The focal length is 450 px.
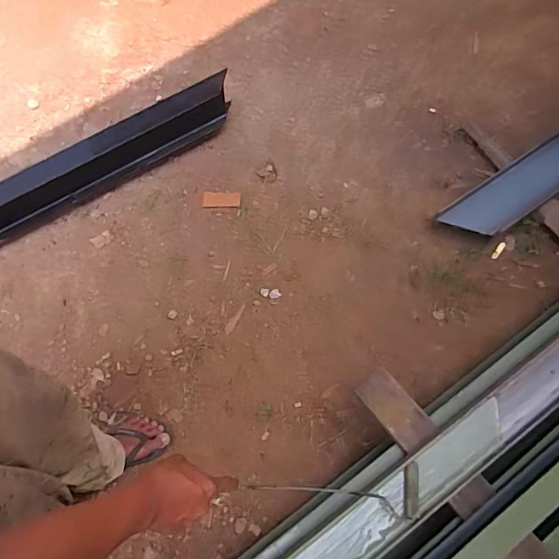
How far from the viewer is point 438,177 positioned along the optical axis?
1.50m

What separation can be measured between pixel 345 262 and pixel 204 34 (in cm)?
109.0

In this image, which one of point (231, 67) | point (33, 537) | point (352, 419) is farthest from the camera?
point (231, 67)

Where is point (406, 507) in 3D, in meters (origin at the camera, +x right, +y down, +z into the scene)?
(0.250, 0.449, 0.911)

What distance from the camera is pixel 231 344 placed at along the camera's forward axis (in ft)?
4.19

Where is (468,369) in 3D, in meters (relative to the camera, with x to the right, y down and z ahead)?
(0.512, 0.244, 1.248)

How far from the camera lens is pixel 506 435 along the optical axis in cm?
99.1

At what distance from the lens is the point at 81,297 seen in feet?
4.34

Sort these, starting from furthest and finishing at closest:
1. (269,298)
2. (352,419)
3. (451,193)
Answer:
(451,193) > (269,298) > (352,419)

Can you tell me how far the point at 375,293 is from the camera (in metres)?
1.34

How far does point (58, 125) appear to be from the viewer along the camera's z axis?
1529mm

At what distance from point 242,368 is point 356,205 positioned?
627 mm

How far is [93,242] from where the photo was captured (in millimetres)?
1379

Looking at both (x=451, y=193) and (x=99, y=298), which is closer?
(x=99, y=298)

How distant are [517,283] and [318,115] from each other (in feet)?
2.79

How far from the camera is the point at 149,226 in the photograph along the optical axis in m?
1.40

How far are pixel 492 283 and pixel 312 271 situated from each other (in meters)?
0.54

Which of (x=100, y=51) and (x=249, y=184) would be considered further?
(x=100, y=51)

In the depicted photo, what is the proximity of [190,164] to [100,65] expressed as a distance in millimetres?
584

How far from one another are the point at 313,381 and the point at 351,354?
0.424 ft

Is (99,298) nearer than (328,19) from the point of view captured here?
Yes

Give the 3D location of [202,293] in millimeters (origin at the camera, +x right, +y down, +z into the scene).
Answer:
(-231, 40, 1330)

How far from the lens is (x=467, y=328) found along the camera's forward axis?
51.42 inches
